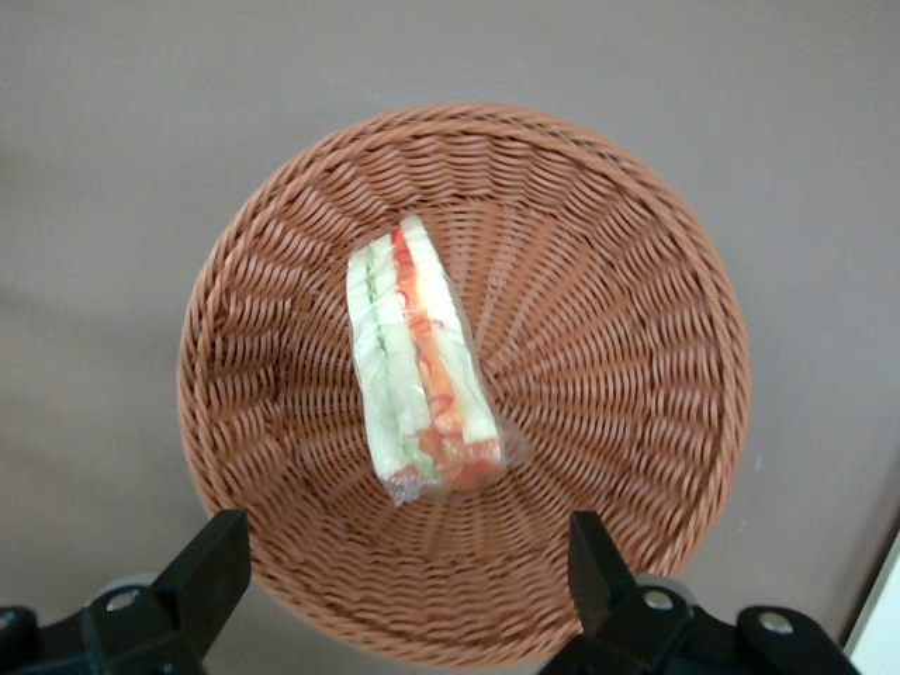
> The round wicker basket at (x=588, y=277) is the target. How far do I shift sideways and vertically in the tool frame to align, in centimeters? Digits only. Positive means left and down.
(-9.1, -6.5)
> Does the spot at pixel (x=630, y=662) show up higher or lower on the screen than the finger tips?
Lower
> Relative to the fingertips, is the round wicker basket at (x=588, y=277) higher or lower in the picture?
Higher
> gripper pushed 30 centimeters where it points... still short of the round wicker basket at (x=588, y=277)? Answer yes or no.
No
